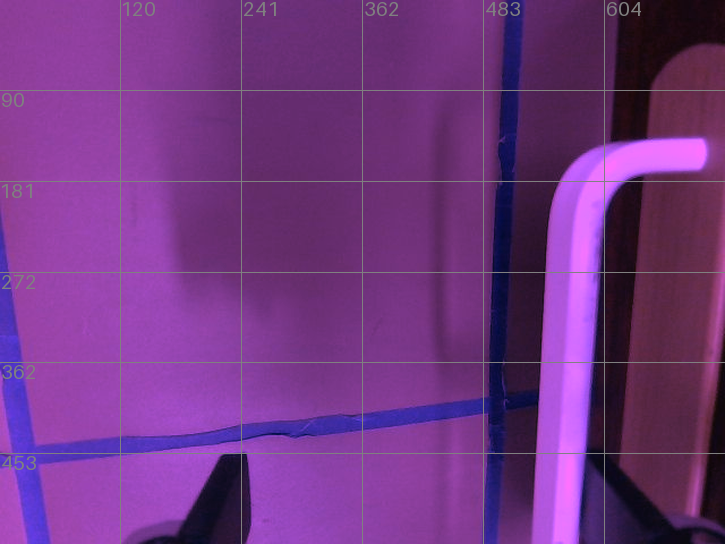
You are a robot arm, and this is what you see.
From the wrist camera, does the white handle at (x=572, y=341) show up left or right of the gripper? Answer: Right.
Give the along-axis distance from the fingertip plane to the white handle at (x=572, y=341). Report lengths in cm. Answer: About 0.8 cm.
